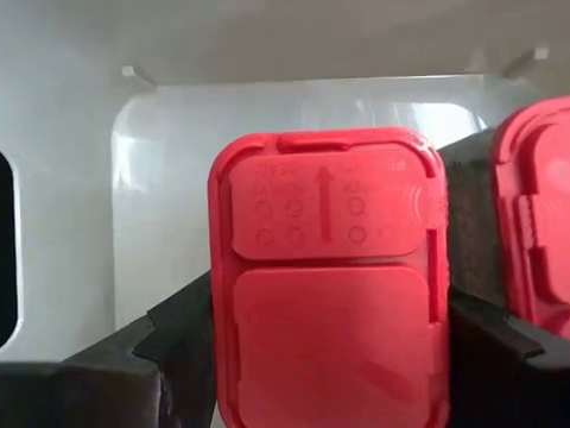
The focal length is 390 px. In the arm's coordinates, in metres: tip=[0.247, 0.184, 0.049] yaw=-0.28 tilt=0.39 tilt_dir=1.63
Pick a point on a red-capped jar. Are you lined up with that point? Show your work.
Red-capped jar: pixel (328, 285)
Going straight down, the gripper lands at: (321, 281)
Error right in the image ≈ 0.003 m
Error up in the image ≈ 0.005 m
Image right, in the arm's axes = (cos(yaw), sin(yaw)) = (cos(-0.28), sin(-0.28)) = (0.961, -0.276)
Image up, in the arm's axes = (-sin(yaw), cos(yaw)) = (0.276, 0.961)
Move = error right × image right + error up × image up = 0.003 × (0.961, -0.276) + 0.005 × (0.276, 0.961) = (0.004, 0.004) m
Target = tip + move = (0.247, 0.184) + (0.004, 0.004) = (0.251, 0.188) m
Distance to move = √(0.004² + 0.004²) = 0.006 m
Lined up (within 0.02 m)? 0.006 < 0.02, so yes
